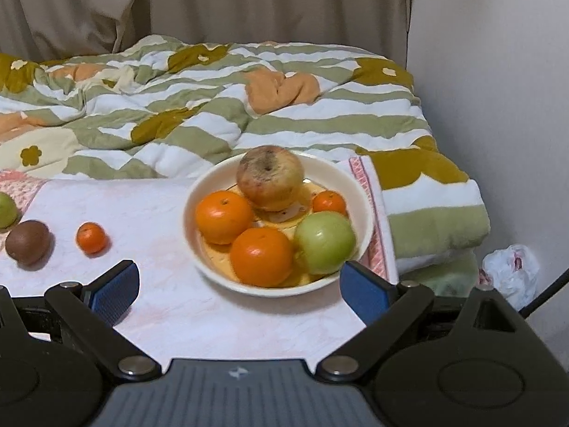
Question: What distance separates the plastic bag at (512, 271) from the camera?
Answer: Maybe 54.2cm.

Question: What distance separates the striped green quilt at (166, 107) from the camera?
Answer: Maybe 98.2cm.

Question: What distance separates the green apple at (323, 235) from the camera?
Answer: Maybe 28.1cm.

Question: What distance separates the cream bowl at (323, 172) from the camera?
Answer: Maybe 40.5cm.

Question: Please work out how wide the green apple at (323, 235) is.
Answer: Around 5.2cm, I'd say.

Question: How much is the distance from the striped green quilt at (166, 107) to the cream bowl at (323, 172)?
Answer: I get 68.8cm.

